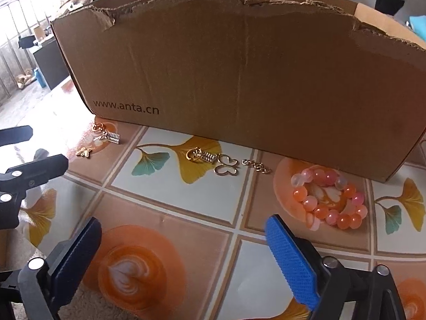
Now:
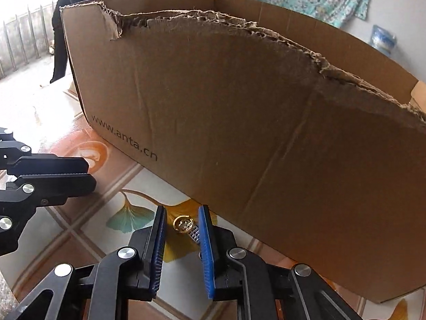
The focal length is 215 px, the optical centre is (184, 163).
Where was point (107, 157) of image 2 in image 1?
[116, 130]
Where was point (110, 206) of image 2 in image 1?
[131, 160]
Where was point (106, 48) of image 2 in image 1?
[101, 37]
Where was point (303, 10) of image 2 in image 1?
out of view
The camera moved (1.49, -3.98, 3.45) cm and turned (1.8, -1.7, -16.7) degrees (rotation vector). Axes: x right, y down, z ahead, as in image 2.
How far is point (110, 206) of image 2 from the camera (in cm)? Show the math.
In image 1: (131, 160)
Lens distortion: small
With the camera's turn undone = (131, 160) rotated by (-1.8, 1.7, 16.7) degrees = (140, 153)
Parallax in y = 153 - 206 = -53 px
Pixels from centre = 153 - 163 = -10 px
Depth = (focal length * move down - pixels from centre * move ahead) / parallax = (215 * (-3.98) - (-10) * 3.45) / (-53) = (-855.7 - (-34.5)) / (-53) = -821.2 / (-53) = 15.5 cm
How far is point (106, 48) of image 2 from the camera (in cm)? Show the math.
In image 1: (101, 37)
Lens distortion: too large to triangulate
Depth by eye ~ 10.5 cm
